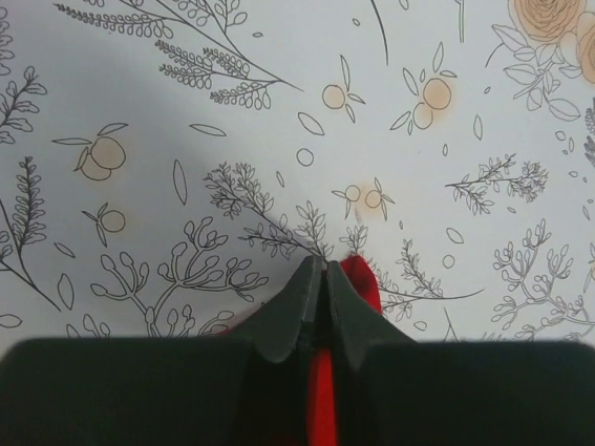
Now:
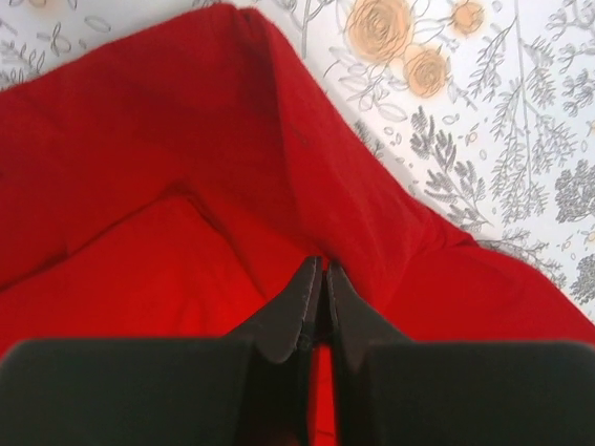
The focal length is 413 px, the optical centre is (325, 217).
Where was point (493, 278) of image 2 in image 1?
out of view
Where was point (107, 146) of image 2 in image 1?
out of view
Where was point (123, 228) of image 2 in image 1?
out of view
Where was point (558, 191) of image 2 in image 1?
out of view
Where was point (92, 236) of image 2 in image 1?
out of view
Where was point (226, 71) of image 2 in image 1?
out of view
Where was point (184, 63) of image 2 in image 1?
out of view
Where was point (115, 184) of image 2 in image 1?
out of view
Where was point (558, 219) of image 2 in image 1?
out of view
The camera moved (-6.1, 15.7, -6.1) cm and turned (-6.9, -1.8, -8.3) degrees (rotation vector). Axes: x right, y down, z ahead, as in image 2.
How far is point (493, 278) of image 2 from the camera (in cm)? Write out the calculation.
In image 1: out of view, so can't triangulate
Depth by eye ≈ 33.5 cm
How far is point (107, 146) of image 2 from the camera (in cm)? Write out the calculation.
In image 1: out of view, so can't triangulate
Depth by eye ≈ 20.9 cm
